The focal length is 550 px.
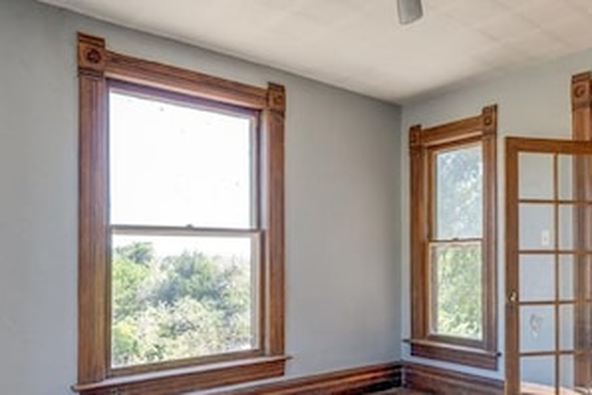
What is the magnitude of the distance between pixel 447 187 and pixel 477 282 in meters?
0.96

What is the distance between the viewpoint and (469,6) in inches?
129

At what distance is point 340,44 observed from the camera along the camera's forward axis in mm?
4040

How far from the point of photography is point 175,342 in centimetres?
412

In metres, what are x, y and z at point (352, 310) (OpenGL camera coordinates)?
(0.53, -1.03, -4.89)

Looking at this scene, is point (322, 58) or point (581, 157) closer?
point (581, 157)

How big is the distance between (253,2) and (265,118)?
1.21 metres

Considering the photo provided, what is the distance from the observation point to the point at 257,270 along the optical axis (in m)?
4.53

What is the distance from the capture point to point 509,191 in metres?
3.55

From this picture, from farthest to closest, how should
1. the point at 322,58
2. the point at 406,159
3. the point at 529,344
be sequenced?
the point at 406,159, the point at 322,58, the point at 529,344

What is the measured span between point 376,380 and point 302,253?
140 centimetres

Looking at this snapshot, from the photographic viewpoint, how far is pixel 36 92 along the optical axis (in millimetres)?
3785

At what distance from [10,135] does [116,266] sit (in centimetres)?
96

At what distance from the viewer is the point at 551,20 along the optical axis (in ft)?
11.0

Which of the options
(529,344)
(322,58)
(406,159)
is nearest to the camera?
(529,344)

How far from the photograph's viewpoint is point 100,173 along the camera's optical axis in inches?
153

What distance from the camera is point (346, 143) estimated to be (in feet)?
16.5

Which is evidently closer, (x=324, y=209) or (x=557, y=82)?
(x=557, y=82)

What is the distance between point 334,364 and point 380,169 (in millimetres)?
1851

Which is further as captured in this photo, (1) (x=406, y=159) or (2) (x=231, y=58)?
(1) (x=406, y=159)

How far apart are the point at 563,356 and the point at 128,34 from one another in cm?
369

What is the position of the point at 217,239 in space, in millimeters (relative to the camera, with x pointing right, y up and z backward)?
(-540, -336, -4379)

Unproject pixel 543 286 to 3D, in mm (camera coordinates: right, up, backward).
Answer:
(1867, -674, -3784)
